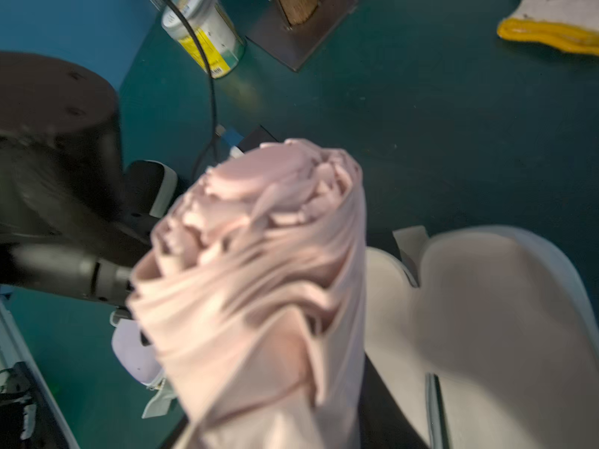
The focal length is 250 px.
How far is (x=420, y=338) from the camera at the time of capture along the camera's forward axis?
187 millimetres

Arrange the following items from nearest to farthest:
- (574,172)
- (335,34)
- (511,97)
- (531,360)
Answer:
(531,360)
(574,172)
(511,97)
(335,34)

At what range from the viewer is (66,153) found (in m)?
0.092

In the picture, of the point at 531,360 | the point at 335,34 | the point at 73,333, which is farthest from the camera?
the point at 73,333

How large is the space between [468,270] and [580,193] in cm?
8.8

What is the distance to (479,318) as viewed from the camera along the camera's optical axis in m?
0.173

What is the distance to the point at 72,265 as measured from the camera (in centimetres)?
12.7

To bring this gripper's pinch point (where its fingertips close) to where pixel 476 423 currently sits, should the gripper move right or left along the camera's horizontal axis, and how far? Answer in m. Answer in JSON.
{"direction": "right", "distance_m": 0.112}

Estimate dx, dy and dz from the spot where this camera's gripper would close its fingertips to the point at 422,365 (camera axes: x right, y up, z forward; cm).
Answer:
(8.9, -4.4, 8.6)

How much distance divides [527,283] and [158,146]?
18.68 inches

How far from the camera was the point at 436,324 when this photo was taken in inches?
7.22

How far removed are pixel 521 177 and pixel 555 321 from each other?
0.303ft

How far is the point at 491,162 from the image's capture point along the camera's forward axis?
20.2 centimetres

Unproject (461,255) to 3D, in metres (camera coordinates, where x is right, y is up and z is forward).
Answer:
(0.106, -0.018, 0.173)

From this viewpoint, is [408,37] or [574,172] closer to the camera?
[574,172]

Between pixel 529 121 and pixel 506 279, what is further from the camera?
pixel 529 121

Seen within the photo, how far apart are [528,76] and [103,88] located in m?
0.296

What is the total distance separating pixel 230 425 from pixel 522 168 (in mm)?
239

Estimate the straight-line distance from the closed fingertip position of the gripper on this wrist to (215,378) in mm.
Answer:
45

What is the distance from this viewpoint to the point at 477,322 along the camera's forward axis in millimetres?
173

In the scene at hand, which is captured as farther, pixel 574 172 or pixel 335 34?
pixel 335 34

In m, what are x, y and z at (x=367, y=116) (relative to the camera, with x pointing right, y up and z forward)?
(0.069, 0.104, 0.258)

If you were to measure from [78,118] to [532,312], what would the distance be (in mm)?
251

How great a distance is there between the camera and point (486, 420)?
0.164 metres

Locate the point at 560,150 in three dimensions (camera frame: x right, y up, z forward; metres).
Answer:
(0.185, 0.050, 0.187)

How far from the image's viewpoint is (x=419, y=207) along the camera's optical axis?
0.702 ft

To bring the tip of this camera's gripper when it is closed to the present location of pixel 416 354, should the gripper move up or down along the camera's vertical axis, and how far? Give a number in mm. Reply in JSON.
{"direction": "down", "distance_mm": 38}
